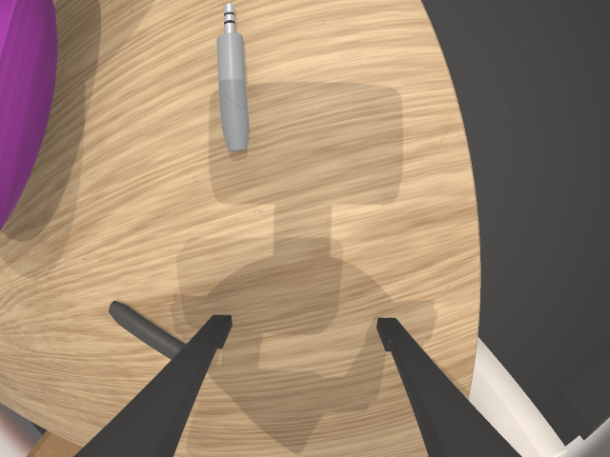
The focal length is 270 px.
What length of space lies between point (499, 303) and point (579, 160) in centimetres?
79.5

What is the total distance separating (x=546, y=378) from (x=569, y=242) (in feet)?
3.35

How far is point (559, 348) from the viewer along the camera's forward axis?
100.4 centimetres

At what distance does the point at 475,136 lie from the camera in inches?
30.01

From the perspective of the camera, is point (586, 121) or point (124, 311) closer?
point (124, 311)

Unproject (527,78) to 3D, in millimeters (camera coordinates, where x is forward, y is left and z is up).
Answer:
(689, -893, 602)

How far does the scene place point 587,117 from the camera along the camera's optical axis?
69.5 centimetres

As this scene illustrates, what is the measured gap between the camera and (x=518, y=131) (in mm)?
747

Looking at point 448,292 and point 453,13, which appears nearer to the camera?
point 448,292

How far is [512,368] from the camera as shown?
1.02 meters

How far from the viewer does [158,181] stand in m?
0.08

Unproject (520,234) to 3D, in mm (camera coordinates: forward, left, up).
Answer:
(841, -875, -25)

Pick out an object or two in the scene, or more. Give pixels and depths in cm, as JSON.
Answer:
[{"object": "plug", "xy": [145, 329], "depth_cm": 8.9}]

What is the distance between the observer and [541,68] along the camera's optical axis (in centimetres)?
66.8

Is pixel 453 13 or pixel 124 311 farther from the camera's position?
pixel 453 13

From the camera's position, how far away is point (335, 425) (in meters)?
0.11

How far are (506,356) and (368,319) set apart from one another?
1.49m

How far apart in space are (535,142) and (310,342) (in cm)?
119.1
